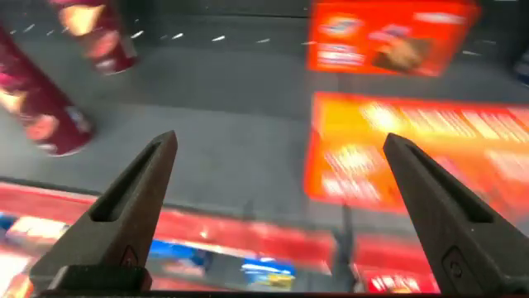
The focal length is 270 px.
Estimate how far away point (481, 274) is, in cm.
6.7
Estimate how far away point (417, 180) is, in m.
0.098
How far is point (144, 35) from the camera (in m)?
0.479
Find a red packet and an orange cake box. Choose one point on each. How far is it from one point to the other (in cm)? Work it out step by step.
Red packet: at (88, 16), depth ≈ 37.5 cm
Orange cake box: at (377, 36), depth ≈ 35.1 cm
Gap across the image ≈ 39.4 cm
Depth gap = 37.5 - 35.1 = 2.4 cm
Straight-line distance = sqrt(gap across the image^2 + depth gap^2) = sqrt(39.4^2 + 2.4^2) = 39.5 cm
